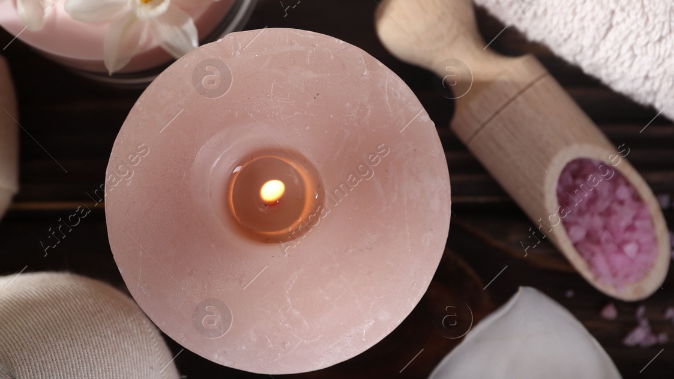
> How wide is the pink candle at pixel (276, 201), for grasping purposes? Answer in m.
0.057
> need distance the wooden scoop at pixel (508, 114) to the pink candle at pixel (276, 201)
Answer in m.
0.063
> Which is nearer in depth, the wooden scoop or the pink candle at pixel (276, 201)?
pink candle
